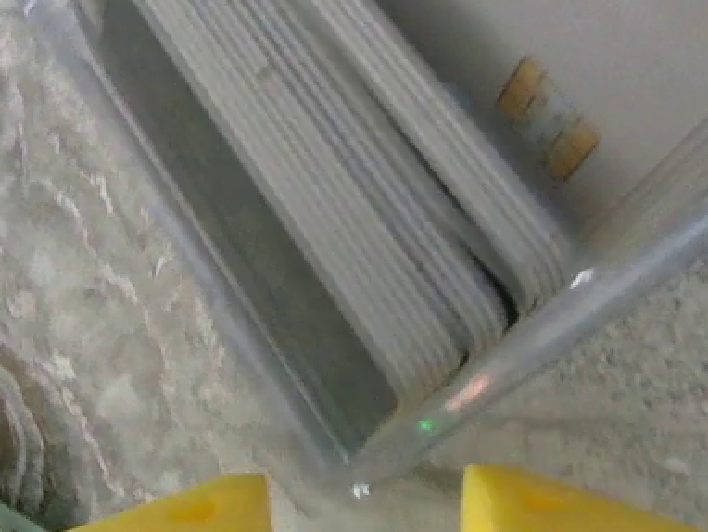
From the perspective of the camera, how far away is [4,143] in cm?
14.6

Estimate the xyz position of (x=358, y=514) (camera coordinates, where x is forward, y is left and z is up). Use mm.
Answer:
(118, -1, -40)

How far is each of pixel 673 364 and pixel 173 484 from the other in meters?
0.085

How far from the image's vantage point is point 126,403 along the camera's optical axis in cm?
13.3

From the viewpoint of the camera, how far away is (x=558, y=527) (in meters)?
0.075

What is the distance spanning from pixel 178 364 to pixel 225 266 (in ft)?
0.065

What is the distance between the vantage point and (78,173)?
0.459ft

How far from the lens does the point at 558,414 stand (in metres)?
0.110

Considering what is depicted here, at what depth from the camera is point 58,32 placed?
144mm

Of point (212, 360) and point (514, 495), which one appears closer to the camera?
point (514, 495)

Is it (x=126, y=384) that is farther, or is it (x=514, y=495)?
(x=126, y=384)

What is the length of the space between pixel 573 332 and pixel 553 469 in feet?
0.068

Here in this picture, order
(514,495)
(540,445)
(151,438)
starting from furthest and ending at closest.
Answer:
(151,438)
(540,445)
(514,495)

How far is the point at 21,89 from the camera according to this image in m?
0.146

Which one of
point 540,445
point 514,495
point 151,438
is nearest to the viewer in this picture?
point 514,495

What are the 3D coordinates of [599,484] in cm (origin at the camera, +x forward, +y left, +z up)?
(10.7, -3.6, -3.2)

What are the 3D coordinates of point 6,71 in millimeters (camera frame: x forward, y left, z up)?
(147, 72, 40)

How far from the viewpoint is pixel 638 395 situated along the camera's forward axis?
0.349 ft

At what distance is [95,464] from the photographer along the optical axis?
0.135 meters

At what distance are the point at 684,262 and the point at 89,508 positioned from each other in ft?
0.362

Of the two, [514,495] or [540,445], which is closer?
[514,495]

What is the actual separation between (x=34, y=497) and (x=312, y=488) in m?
0.057
